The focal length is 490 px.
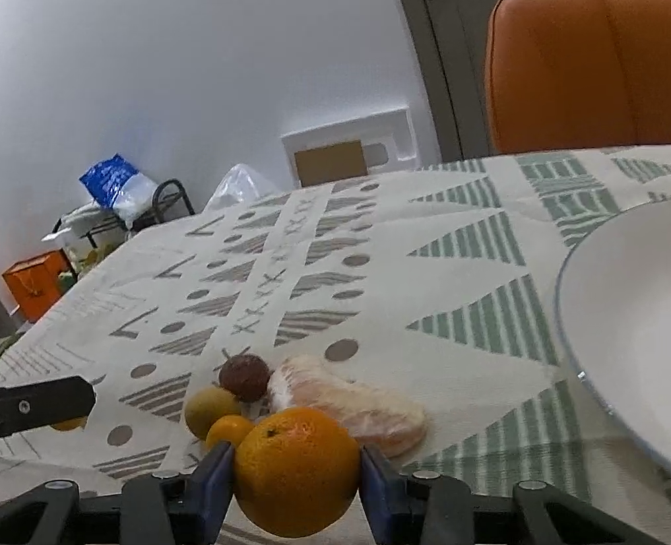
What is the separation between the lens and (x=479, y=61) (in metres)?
1.44

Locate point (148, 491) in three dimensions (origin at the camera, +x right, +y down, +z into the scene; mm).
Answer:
(-34, 40, 80)

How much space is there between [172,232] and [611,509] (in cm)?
49.3

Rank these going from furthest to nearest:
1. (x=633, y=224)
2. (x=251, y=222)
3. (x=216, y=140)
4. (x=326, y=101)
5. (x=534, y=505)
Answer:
(x=216, y=140)
(x=326, y=101)
(x=251, y=222)
(x=633, y=224)
(x=534, y=505)

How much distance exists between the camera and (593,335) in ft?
0.58

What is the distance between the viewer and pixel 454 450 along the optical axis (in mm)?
181

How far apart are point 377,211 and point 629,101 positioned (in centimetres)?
48.6

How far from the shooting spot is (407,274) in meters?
0.30

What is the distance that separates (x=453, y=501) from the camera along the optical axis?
0.267ft

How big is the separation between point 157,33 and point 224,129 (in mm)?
459

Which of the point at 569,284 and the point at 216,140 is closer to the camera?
the point at 569,284

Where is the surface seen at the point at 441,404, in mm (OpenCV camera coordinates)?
(46, 56, 204)

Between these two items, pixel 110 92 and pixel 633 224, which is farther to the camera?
pixel 110 92

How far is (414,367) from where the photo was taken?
0.23 metres

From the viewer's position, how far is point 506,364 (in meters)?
0.21

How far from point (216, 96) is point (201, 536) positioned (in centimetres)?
178.0

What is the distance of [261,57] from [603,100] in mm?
1266

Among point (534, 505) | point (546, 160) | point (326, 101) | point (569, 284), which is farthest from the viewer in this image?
point (326, 101)

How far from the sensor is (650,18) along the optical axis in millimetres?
540

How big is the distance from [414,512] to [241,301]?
26.0 centimetres

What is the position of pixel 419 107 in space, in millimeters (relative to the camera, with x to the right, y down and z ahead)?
(284, -551, 1565)

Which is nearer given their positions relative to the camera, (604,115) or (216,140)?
(604,115)

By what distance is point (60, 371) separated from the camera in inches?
12.88
